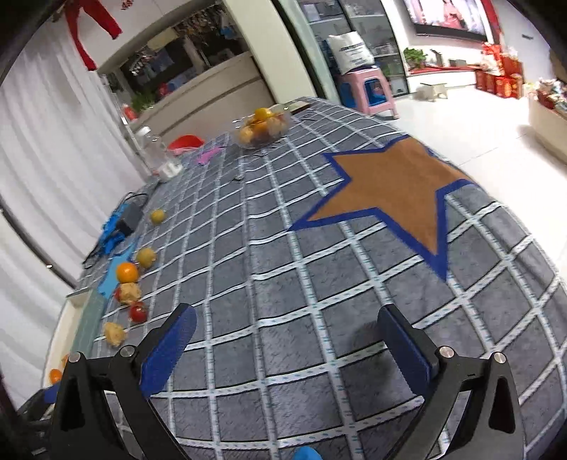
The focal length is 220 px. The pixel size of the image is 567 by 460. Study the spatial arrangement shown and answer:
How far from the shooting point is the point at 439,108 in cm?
131.2

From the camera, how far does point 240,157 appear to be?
36.3 cm

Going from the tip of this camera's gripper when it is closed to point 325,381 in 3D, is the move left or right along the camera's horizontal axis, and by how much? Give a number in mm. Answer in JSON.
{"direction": "right", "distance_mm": 21}

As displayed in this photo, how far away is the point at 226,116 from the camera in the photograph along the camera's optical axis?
4.446 feet

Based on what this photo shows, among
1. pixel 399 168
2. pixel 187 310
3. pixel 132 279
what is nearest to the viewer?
pixel 187 310

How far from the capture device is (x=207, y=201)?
0.30 m

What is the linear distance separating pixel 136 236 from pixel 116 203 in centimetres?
112.9

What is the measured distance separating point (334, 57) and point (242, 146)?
1445 mm

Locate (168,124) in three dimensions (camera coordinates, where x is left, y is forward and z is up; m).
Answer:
(0.859, 1.266, 0.865)

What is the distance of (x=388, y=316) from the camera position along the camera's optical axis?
94 mm

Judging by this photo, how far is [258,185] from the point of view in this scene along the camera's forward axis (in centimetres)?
26.5

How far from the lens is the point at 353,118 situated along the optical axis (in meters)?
0.29

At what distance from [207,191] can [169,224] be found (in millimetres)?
79

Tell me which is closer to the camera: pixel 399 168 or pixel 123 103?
pixel 399 168

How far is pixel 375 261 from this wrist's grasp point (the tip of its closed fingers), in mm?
63

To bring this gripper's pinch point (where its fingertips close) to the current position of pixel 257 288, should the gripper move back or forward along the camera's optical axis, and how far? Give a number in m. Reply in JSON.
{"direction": "forward", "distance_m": 0.031}

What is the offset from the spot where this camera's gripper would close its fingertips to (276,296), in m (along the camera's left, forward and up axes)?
(0.007, 0.021, -0.002)

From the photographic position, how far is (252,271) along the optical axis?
0.17m

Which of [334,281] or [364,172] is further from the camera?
[364,172]

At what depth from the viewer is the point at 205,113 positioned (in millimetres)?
1299

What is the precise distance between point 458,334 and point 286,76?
1.57 metres

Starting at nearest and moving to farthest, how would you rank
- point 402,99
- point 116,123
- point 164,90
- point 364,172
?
point 364,172
point 116,123
point 164,90
point 402,99

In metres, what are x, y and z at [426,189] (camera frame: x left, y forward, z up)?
(-0.115, 0.149, 0.043)

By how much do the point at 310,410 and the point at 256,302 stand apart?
0.276 ft

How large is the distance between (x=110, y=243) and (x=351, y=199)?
19.03 inches

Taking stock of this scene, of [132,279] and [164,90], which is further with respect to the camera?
[164,90]

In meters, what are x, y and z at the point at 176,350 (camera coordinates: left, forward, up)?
(0.050, 0.083, -0.050)
